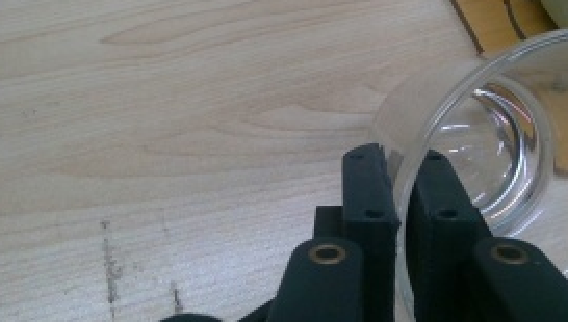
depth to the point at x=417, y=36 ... 0.197 metres
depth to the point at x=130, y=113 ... 0.192 metres
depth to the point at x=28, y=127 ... 0.192 metres
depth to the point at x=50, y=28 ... 0.210 metres
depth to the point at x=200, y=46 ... 0.202 metres
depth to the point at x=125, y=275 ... 0.168 metres
